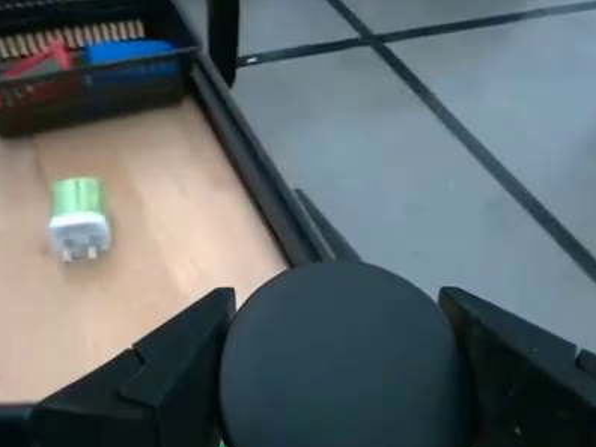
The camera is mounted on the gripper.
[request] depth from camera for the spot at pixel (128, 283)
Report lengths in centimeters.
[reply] ~26.6 cm
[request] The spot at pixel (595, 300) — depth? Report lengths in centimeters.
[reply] ~133.1 cm
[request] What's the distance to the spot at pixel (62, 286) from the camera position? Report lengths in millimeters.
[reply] ~260 mm
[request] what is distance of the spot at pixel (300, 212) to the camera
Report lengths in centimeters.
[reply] ~28.7 cm
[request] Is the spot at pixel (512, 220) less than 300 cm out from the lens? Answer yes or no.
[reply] yes
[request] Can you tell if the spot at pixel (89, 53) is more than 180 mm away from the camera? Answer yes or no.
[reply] yes
